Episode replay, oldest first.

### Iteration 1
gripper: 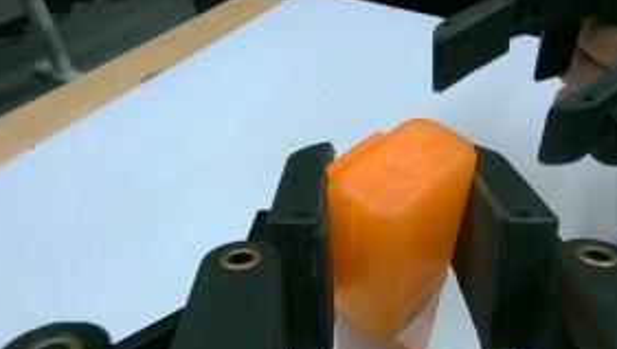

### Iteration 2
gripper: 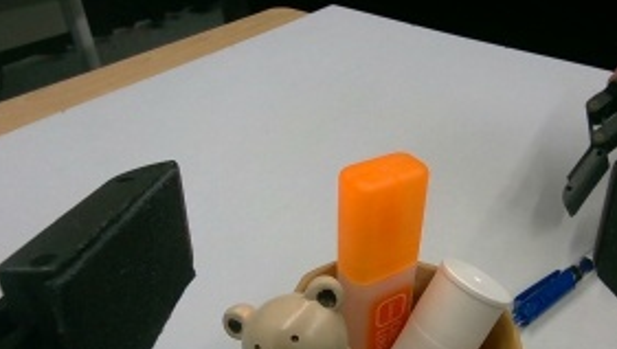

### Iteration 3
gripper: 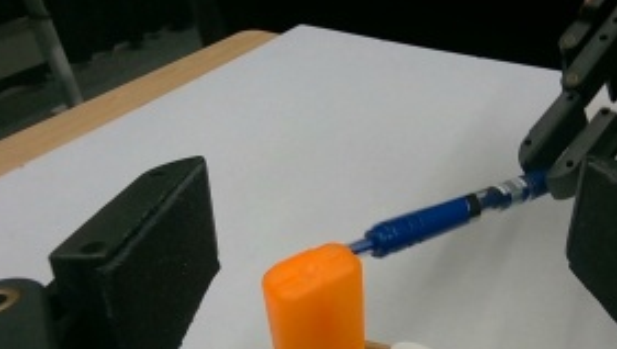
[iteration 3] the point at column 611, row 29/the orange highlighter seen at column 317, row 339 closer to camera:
The orange highlighter seen at column 317, row 339.
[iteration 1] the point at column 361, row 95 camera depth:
440 millimeters.
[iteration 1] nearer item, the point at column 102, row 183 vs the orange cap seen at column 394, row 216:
The orange cap seen at column 394, row 216.
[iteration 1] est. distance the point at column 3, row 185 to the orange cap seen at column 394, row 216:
370 millimeters.
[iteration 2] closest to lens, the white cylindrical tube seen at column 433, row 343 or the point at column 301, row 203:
The white cylindrical tube seen at column 433, row 343.
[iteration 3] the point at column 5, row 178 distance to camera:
398 millimeters.
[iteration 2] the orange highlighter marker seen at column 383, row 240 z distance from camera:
138 millimeters.
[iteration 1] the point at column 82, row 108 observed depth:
481 millimeters.
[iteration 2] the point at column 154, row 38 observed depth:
2331 millimeters.
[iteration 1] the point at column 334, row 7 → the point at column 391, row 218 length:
560 millimeters.
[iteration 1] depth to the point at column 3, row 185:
369 millimeters.
